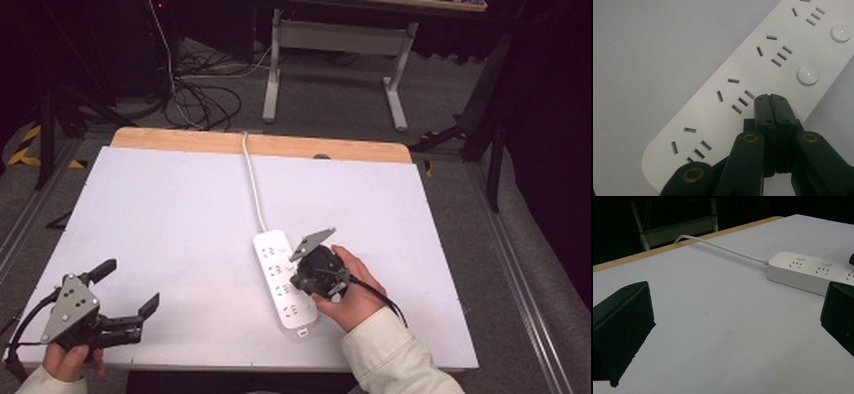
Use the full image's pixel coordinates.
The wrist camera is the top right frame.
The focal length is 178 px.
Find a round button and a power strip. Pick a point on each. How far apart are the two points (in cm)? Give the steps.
Round button: pixel (808, 75), depth ≈ 12.0 cm
Power strip: pixel (711, 118), depth ≈ 11.5 cm
Difference in the image plane ≈ 7.1 cm
Depth difference = 12.0 - 11.5 = 0.5 cm
Straight-line distance = √(difference in the image plane² + depth difference²) = √(7.1² + 0.5²) = 7.1 cm
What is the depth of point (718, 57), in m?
0.158
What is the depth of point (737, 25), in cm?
16.7
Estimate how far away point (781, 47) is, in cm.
12.7
